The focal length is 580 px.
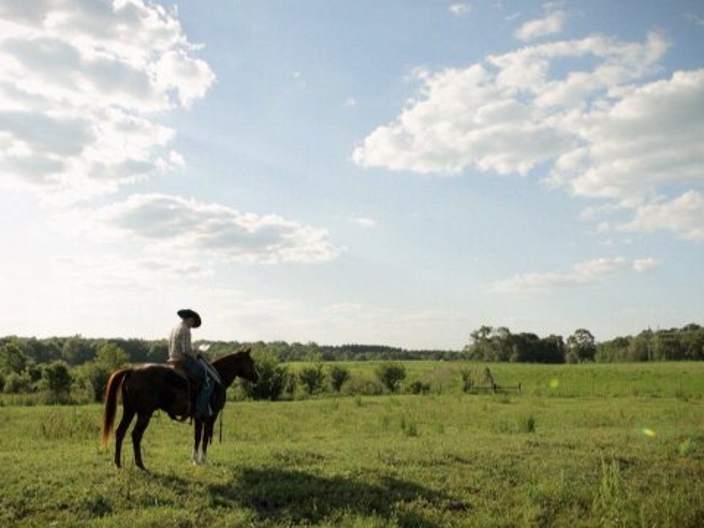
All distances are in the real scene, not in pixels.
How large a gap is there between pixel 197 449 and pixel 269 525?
3814mm

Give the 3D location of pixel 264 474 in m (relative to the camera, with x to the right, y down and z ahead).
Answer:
(-1.75, 4.21, 11.53)

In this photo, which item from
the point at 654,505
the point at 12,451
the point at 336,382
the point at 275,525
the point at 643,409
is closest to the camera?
the point at 275,525

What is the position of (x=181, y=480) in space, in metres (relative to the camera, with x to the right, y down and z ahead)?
(-3.21, 4.06, 10.72)

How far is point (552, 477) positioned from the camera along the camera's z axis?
1258 centimetres

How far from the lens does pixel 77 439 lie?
17853 millimetres

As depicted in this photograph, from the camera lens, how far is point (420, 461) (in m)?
13.5

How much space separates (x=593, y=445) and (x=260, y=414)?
653 inches

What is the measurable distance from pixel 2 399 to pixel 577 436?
33.8m

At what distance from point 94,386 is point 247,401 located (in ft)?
34.9

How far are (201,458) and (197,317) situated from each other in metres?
2.99

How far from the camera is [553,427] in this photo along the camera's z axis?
23407 mm

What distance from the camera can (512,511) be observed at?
34.4 ft

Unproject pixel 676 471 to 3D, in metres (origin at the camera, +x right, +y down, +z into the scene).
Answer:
(7.45, 4.78, 13.89)

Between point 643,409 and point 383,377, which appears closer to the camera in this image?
point 643,409

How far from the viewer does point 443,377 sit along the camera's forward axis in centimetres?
5831

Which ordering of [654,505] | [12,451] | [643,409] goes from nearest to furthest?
[654,505] < [12,451] < [643,409]

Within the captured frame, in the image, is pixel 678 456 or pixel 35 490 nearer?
pixel 35 490

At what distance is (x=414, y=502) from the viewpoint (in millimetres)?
10535

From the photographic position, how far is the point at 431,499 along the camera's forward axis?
10.9 metres

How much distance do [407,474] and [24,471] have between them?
25.3ft

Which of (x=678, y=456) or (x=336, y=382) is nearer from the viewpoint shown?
(x=678, y=456)

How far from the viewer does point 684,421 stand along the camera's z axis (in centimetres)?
2643
